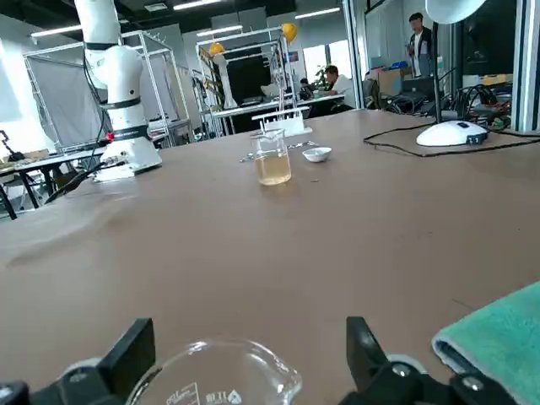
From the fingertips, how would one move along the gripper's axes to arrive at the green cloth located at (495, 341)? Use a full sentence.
The green cloth is 5.6 in right, 1.2 in down and 1.3 in forward.
